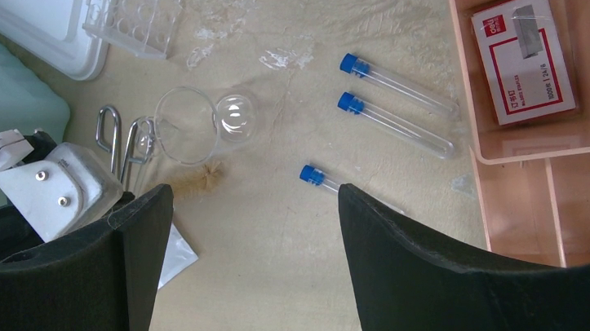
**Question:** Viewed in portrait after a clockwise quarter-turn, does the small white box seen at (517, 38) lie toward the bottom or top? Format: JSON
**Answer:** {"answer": "bottom"}

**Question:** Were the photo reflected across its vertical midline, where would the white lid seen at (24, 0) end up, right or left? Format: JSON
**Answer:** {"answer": "right"}

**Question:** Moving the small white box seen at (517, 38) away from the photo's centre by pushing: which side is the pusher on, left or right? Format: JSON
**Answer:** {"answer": "left"}

